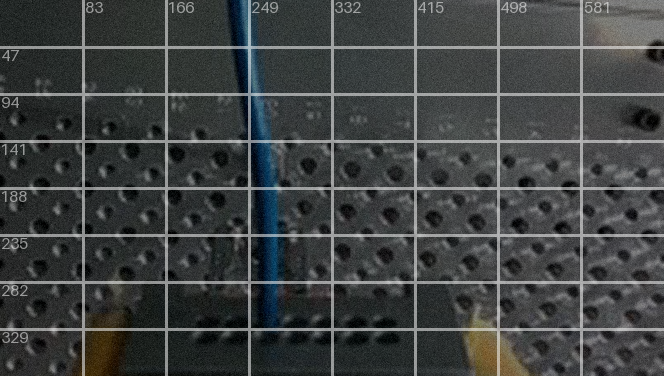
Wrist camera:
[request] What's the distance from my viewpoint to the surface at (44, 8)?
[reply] 42.1 cm
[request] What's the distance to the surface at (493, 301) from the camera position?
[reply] 47.3 cm
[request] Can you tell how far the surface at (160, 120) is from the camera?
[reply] 43.8 cm
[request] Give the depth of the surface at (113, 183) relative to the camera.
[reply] 44.4 cm
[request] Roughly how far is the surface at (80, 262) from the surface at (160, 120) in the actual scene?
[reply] 7.8 cm
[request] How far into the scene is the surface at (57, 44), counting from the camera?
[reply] 42.6 cm
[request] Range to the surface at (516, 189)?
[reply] 45.8 cm
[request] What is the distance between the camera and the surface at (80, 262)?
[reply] 45.4 cm
